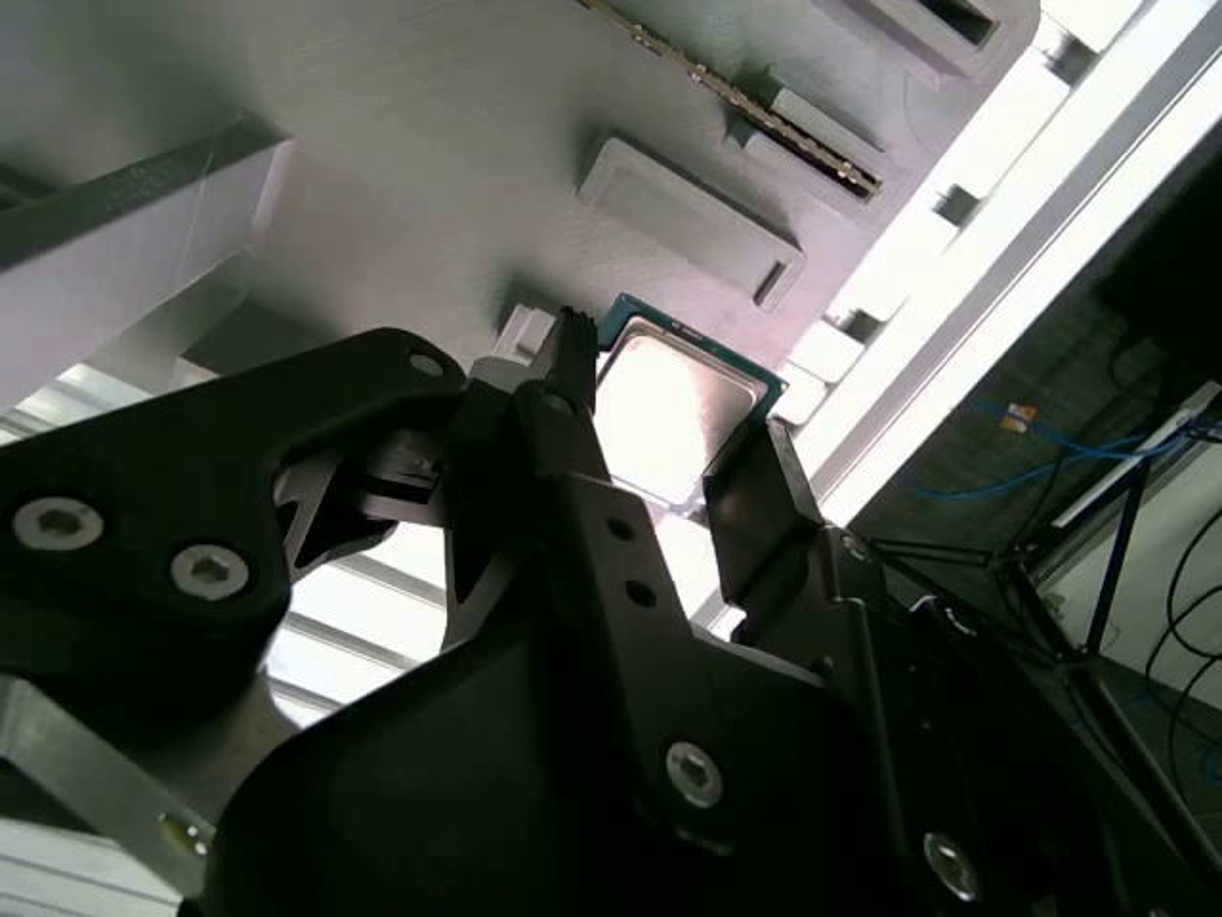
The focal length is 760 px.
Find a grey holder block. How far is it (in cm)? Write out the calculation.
Pixel: (631, 186)
Opposite edges: (594, 165), (792, 284)
Size in the image = √((792 − 594)² + (284 − 165)²) = 231 px
True size ≈ 5.8 cm
Depth = focal length × true size ÷ size in the image = 760 × 5.8 ÷ 231 = 19.1 cm
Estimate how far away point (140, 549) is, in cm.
6.7
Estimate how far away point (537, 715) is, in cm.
7.3
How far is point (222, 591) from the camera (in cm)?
6.8
